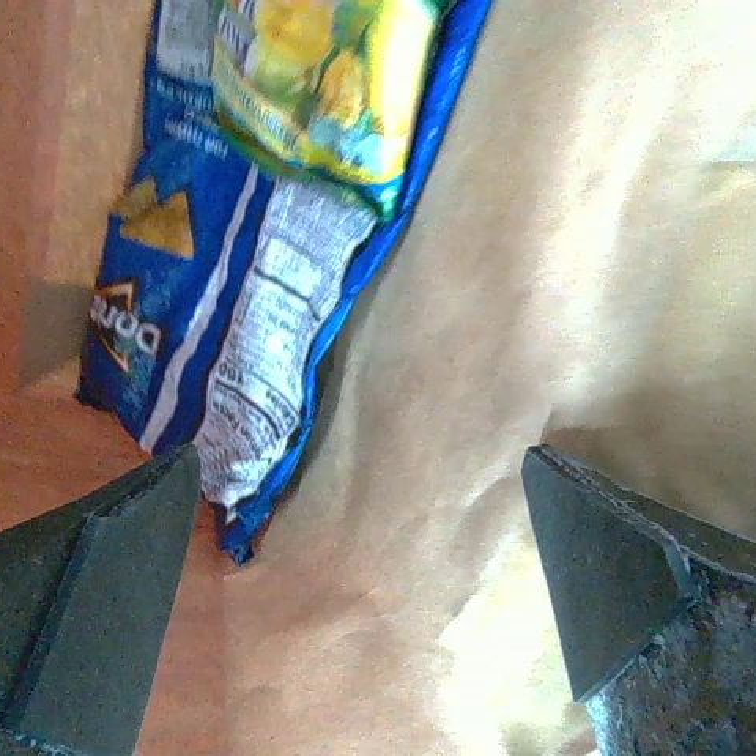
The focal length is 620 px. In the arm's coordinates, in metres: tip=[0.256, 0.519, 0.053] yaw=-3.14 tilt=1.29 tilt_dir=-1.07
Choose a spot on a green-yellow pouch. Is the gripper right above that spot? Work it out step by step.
Green-yellow pouch: pixel (320, 79)
Going straight down, the gripper lands at: (491, 462)
Gap right in the image ≈ -0.039 m
Gap up in the image ≈ 0.124 m
Image right, in the arm's axes = (cos(yaw), sin(yaw)) = (cos(-3.14), sin(-3.14)) = (-1.000, -0.002)
Image up, in the arm's axes = (-sin(yaw), cos(yaw)) = (0.002, -1.000)
Move = gap right × image right + gap up × image up = -0.039 × (-1.000, -0.002) + 0.124 × (0.002, -1.000) = (0.039, -0.124) m
Target = tip + move = (0.256, 0.519) + (0.039, -0.124) = (0.295, 0.395) m
Length of the move = √(0.039² + (-0.124)²) = 0.130 m
Lined up (within 0.02 m)? 0.130 ≥ 0.02, so no
